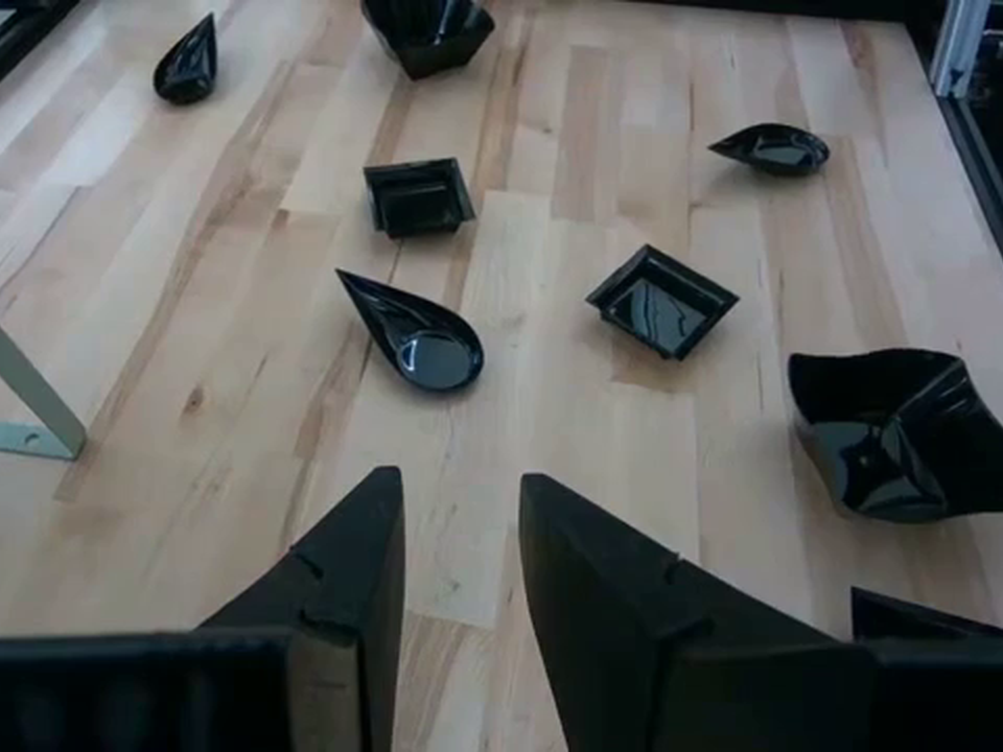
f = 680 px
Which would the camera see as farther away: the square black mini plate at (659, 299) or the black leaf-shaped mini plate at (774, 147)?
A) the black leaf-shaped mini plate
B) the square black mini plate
A) the black leaf-shaped mini plate
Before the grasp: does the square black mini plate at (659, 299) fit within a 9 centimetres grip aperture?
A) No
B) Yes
B) Yes
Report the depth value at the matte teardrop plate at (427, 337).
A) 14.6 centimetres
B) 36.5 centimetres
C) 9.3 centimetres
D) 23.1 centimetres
B) 36.5 centimetres
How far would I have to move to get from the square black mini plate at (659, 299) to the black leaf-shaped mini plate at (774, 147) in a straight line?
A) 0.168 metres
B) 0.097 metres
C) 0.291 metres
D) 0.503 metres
A) 0.168 metres
